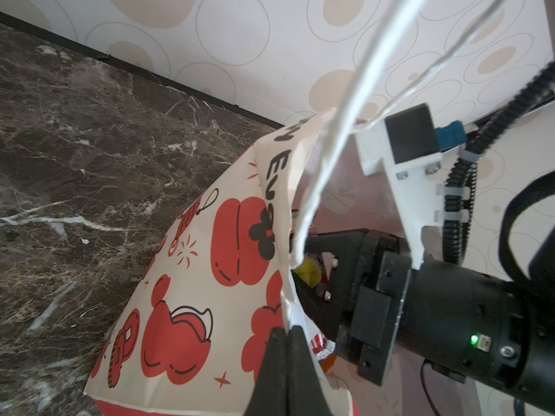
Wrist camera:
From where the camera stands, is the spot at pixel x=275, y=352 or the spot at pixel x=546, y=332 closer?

the spot at pixel x=275, y=352

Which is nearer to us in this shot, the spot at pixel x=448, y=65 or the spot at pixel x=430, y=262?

the spot at pixel x=430, y=262

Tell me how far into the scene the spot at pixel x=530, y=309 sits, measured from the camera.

113 millimetres

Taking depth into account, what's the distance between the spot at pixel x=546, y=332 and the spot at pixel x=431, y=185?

82 millimetres

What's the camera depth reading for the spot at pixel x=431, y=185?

132 millimetres

